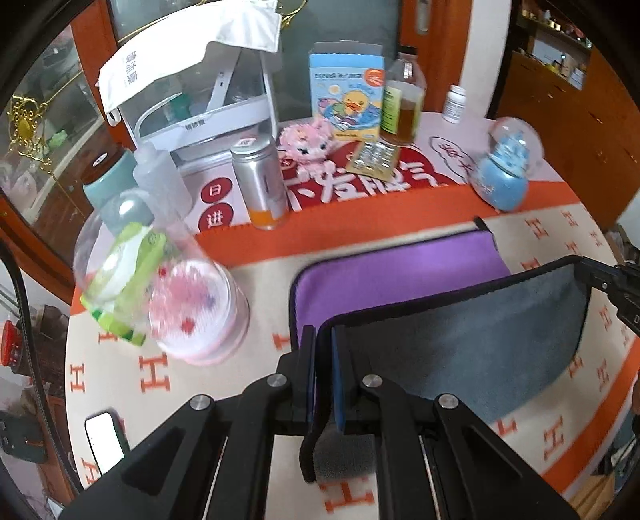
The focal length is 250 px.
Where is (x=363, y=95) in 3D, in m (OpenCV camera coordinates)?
(0.075, -0.295, 0.332)

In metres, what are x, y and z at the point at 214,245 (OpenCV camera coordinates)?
(-0.135, -0.033, 0.299)

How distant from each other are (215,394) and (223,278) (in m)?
0.12

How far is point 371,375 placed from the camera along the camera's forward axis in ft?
0.26

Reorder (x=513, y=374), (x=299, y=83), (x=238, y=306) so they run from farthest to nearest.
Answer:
1. (x=299, y=83)
2. (x=238, y=306)
3. (x=513, y=374)

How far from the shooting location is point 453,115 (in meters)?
0.46

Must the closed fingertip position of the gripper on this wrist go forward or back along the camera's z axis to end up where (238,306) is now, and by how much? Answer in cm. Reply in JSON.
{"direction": "forward", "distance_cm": 9.5}

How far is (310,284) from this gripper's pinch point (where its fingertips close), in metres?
0.13

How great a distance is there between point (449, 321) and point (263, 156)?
0.728ft

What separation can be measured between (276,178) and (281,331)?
16.4 centimetres

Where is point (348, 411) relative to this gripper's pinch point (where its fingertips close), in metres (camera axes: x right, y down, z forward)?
(0.010, 0.009, -0.063)

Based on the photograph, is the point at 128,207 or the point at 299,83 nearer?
the point at 128,207

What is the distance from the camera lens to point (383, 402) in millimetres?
66

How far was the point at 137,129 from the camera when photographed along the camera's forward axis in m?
0.21

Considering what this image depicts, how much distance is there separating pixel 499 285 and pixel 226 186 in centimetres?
38.6

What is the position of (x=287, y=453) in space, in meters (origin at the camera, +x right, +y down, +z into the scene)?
(-0.028, 0.168, 0.179)

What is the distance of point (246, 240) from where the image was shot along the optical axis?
302 mm

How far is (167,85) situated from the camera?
251 millimetres

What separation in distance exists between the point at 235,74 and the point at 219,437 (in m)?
0.41

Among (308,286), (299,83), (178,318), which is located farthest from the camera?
(299,83)

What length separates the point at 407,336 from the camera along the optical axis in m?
0.14

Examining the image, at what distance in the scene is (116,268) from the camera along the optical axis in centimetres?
11.5

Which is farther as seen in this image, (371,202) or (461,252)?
(371,202)

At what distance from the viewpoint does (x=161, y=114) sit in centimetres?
27.7

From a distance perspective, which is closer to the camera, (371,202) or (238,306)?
(238,306)

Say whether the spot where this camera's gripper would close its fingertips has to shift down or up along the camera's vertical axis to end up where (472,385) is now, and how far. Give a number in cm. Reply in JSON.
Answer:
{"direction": "down", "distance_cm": 3.5}

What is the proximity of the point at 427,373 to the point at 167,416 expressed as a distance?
254mm
